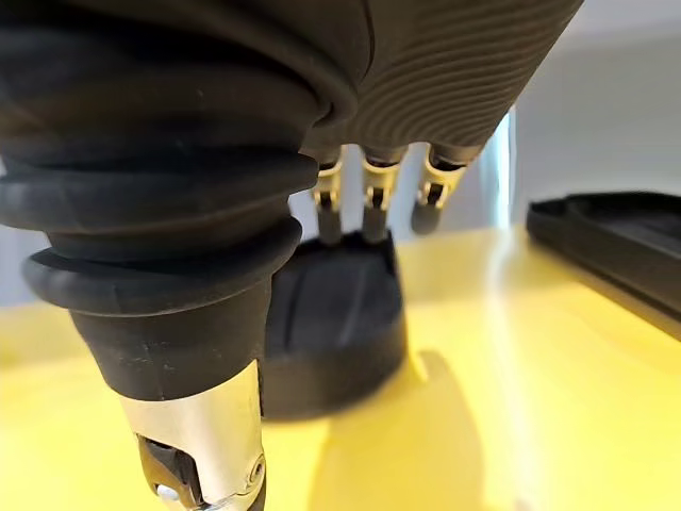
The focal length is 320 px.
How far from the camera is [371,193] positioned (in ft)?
0.512

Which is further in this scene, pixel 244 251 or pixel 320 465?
pixel 320 465

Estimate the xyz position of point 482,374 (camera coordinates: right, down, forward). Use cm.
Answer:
(9.2, 6.6, 20.0)

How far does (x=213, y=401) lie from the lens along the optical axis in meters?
0.075

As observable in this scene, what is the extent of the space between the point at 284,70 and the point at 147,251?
0.125 feet

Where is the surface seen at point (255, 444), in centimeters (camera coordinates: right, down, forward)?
(-2.2, 4.9, 9.0)

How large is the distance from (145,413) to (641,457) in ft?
0.634

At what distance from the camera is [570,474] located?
0.449ft

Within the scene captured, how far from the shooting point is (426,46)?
0.061 m

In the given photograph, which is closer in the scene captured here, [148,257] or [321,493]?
[148,257]

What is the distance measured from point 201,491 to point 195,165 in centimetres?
7.8

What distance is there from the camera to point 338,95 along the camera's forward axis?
64 mm

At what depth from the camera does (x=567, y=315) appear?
24.0 cm

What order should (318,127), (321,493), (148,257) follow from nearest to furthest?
1. (148,257)
2. (318,127)
3. (321,493)

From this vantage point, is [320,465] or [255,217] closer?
[255,217]

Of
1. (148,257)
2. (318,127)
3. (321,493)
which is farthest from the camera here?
(321,493)

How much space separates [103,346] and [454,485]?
14.9cm

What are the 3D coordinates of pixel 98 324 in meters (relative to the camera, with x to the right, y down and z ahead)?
(-0.044, 0.011, 0.061)

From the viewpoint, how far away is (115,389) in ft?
0.231

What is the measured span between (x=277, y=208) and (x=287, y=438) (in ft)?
0.519

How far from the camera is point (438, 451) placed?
15.7 centimetres

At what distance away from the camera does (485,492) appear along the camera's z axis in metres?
0.137

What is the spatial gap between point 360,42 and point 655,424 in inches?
8.18
